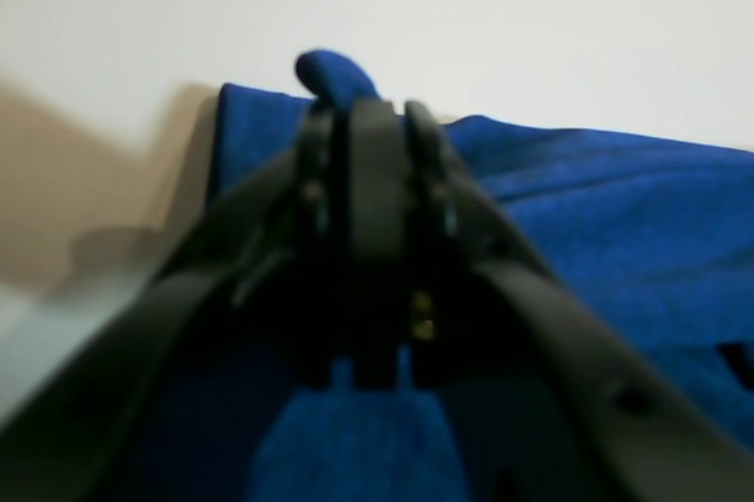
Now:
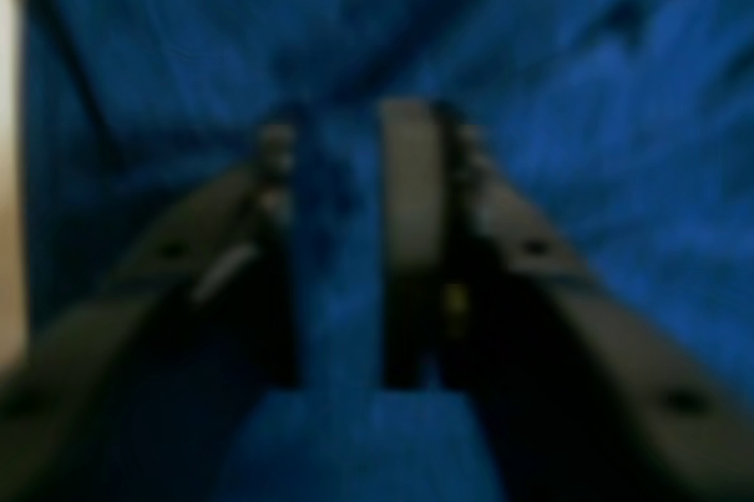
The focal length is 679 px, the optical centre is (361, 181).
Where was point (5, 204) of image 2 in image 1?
hidden
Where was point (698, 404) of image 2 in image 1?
on the gripper
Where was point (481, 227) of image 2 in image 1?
on the gripper
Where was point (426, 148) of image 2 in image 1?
on the gripper
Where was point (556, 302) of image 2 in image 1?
on the gripper
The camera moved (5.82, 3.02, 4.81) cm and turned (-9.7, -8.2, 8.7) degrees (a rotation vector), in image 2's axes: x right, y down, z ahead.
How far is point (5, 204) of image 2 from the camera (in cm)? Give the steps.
Match in image 1: hidden, so can't triangulate
Estimated depth ~ 14.7 cm
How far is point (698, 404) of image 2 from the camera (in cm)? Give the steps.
Match in image 1: it moves with the camera, so can't triangulate
Estimated depth ~ 6.1 cm
